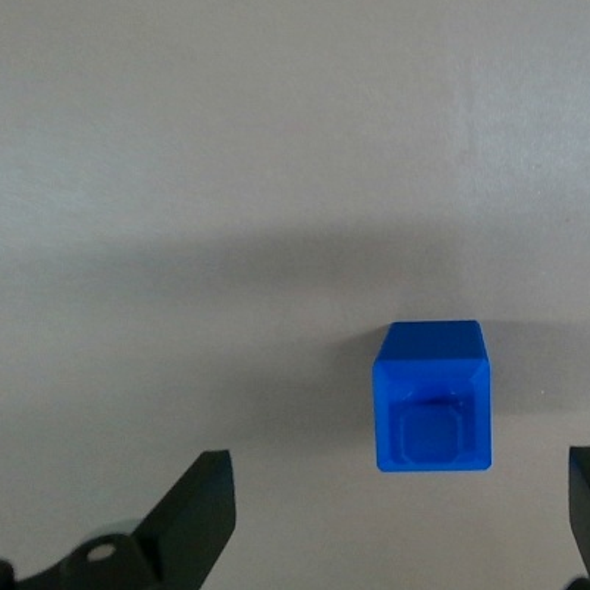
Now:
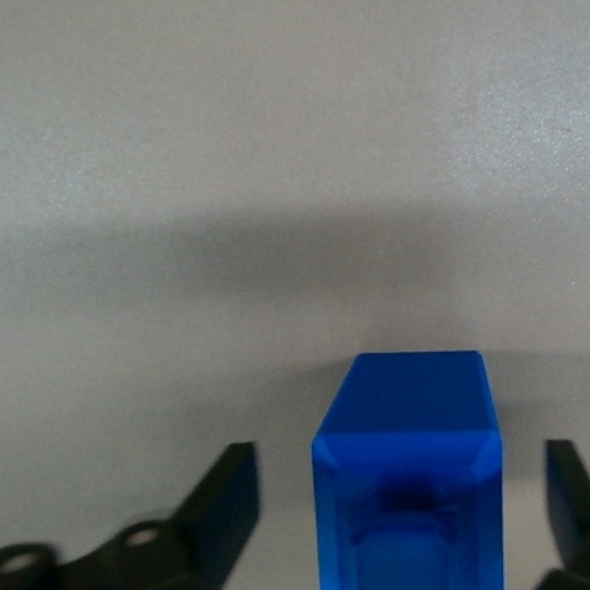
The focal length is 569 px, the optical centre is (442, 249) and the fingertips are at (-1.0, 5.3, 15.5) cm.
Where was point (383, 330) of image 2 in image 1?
[408, 305]
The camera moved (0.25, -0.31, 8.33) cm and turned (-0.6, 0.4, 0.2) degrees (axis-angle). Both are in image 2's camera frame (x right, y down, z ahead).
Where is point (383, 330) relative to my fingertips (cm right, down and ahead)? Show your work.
In image 1: (408, 305)
Lens distortion: small
Corrected for the turn = (408, 305) rotated by (0.6, -0.4, -0.2) degrees = (404, 299)
Disparity in y = 299 - 330 = -31 px
Pixels from centre = 299 - 249 = 50 px
Depth = (focal length × move down - pixels from centre × move ahead) / disparity = (569 × (-0.31) - 50 × 8.33) / (-31) = (-176.39 - 416.5) / (-31) = -592.89 / (-31) = 19.1 cm
Right of the camera = (x - centre x) × depth / focal length = (383 - 442) × 19.1 / 569 = -2.0 cm
Down from the camera = (y - centre y) × depth / focal length = (330 - 249) × 19.1 / 569 = 2.7 cm
From the fingertips = (right, down, depth) - fingertips = (-2.0, 2.7, 19.1) - (-1.0, 5.3, 15.5) = (-1.0, -2.6, 3.6) cm
Would the fingertips close on that exact spot? no
